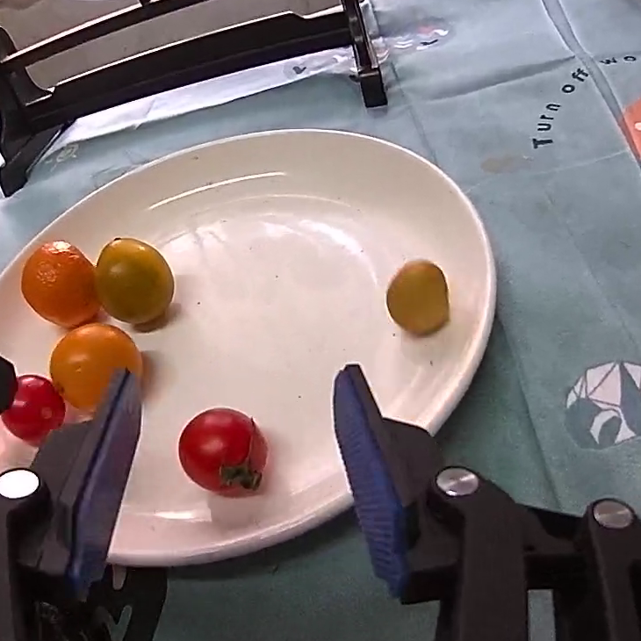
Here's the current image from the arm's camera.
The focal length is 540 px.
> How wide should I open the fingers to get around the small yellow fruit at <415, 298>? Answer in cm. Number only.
2.4
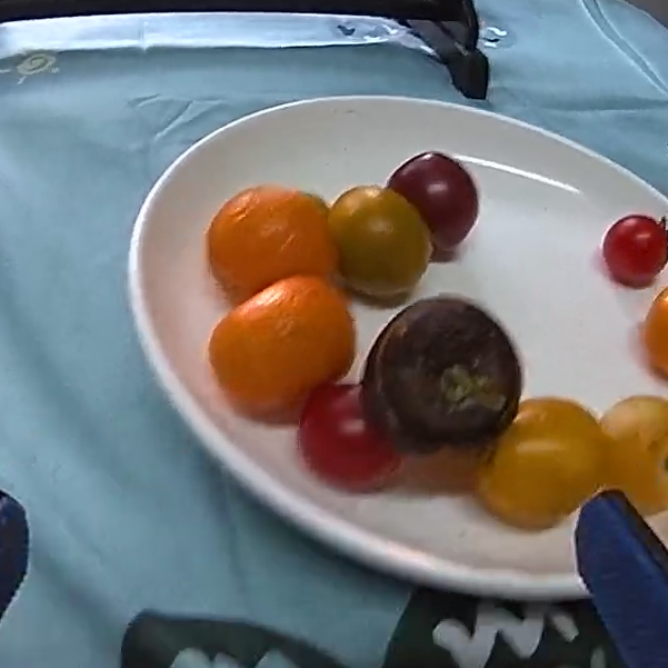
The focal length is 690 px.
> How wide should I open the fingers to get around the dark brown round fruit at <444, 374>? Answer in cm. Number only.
4.1
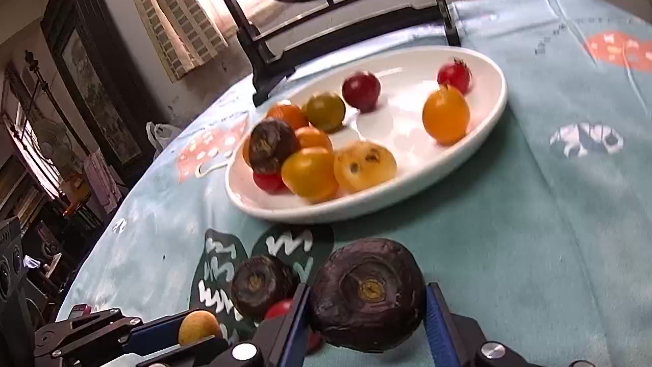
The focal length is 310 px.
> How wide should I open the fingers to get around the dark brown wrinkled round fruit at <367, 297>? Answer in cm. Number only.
4.3
